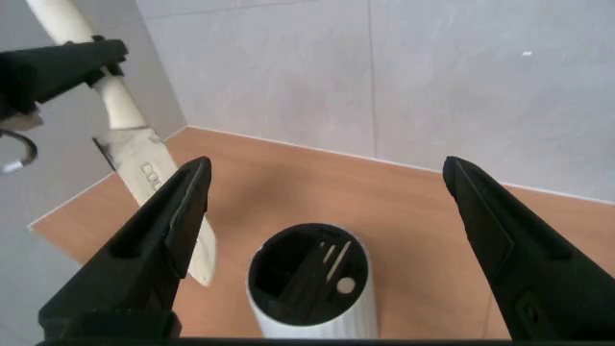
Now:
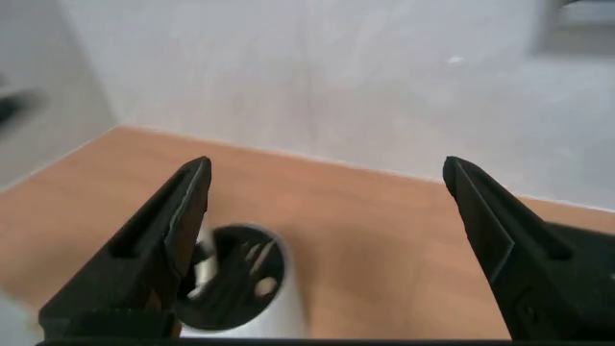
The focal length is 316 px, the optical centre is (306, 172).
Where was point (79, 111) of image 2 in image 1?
[154, 113]
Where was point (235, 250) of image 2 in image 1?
[314, 249]
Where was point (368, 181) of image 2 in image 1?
[435, 183]
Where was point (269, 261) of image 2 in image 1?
[349, 261]
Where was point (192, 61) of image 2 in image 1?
[258, 65]
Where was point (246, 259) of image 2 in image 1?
[325, 258]
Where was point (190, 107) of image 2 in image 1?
[254, 108]
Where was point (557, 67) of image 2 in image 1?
out of view
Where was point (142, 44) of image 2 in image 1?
[212, 50]
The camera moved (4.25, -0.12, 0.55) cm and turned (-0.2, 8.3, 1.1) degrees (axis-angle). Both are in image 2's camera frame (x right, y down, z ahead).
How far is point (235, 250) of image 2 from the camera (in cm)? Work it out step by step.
Match in image 1: (314, 249)
Lens distortion: small
Corrected for the turn = (314, 249) rotated by (0.2, -8.3, -1.1) degrees = (270, 249)
Disparity in x = 270 - 235 = 35 px
Pixels from centre = 270 - 306 = -36 px
Depth = (focal length × move right - pixels from centre × move ahead) / disparity = (316 × 4.25 - (-36) × 0.55) / 35 = (1343 - (-19.8)) / 35 = 1362.8 / 35 = 38.9 cm
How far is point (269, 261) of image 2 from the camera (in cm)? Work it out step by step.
Match in image 1: (349, 261)
Lens distortion: small
Corrected for the turn = (349, 261) rotated by (0.2, -8.3, -1.1) degrees = (305, 259)
Disparity in x = 305 - 269 = 36 px
Pixels from centre = 305 - 306 = -1 px
Depth = (focal length × move right - pixels from centre × move ahead) / disparity = (316 × 4.25 - (-1) × 0.55) / 36 = (1343 - (-0.55)) / 36 = 1343.55 / 36 = 37.3 cm
